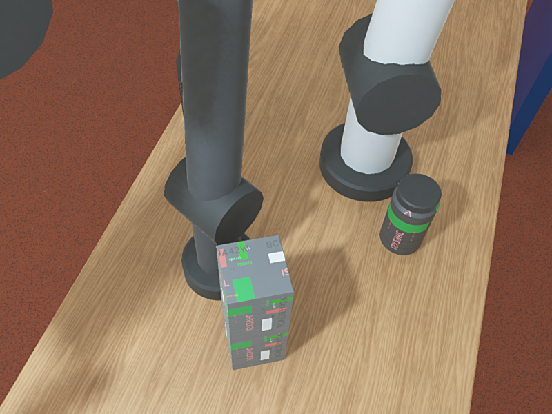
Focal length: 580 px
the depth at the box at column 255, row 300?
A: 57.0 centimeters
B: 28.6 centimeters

A

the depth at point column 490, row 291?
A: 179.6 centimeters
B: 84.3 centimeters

A

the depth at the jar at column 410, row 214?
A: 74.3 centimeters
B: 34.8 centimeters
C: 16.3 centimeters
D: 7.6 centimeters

A

